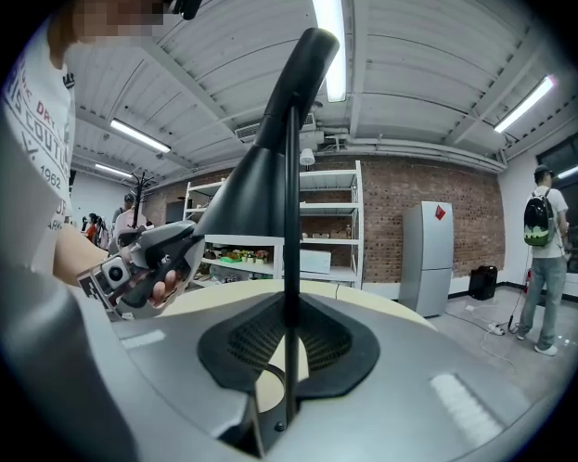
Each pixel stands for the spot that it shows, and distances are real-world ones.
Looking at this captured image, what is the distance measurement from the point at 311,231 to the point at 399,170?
6.092 feet

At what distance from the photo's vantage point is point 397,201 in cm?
187.4

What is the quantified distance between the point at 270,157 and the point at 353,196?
6.955 ft

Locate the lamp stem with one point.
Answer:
(290,234)

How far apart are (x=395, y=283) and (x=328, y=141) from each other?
255.8 centimetres

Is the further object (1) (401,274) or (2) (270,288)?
(1) (401,274)

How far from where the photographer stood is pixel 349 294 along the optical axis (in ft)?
2.105

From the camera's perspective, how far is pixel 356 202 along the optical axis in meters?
1.558

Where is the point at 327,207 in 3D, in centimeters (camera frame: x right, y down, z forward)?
(45.5, -27.6, 158.6)

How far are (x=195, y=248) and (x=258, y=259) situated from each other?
2003 mm

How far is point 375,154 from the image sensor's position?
1.988 metres

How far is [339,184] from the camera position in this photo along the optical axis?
1.943m

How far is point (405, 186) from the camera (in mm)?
1835

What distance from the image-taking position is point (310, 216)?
224.8 centimetres

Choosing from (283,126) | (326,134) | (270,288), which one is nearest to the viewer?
(283,126)

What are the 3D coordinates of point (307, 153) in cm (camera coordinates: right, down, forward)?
(24.1, -101.5, 168.0)

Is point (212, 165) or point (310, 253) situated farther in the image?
point (212, 165)

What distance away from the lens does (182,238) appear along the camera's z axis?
0.444 ft
